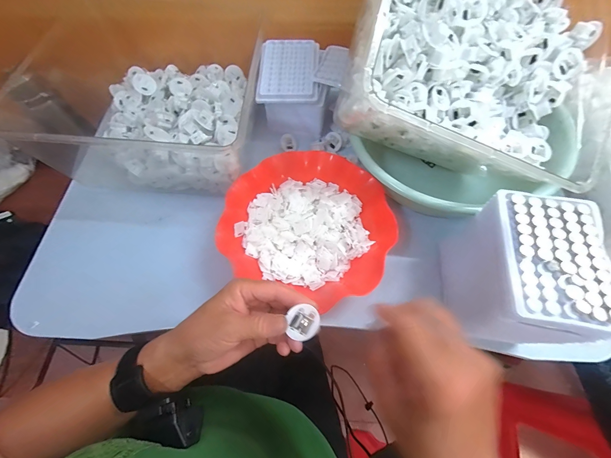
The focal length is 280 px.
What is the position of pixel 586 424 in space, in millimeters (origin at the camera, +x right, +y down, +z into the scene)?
(614, 427, 606)

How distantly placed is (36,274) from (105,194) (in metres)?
0.140

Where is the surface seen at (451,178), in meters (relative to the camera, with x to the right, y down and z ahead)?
(0.249, -0.086, 0.472)

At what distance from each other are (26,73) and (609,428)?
3.823ft

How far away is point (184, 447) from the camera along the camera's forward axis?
0.794 ft

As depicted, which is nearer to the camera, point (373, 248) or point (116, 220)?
point (373, 248)

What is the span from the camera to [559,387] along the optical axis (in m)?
0.925

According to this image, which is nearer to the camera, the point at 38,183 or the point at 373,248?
the point at 373,248

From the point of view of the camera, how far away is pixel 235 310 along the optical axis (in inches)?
10.07

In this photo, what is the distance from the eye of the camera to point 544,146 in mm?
355

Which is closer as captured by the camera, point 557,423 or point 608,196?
point 608,196

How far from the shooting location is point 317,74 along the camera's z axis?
439mm

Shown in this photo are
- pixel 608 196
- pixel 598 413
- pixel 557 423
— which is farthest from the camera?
pixel 557 423

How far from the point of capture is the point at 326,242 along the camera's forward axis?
0.393 m

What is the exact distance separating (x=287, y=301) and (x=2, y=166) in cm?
78.3

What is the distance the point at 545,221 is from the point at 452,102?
0.600ft

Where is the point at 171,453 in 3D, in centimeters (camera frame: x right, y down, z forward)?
(-11.2, 18.8, 23.2)

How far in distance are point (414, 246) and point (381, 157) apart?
0.175 metres

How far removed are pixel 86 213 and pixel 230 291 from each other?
31.6 centimetres

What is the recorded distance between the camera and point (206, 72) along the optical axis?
50.1 centimetres

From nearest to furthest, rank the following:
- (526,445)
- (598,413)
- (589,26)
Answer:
(589,26)
(598,413)
(526,445)

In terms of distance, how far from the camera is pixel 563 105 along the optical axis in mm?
347

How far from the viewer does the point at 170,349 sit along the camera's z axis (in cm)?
24.7
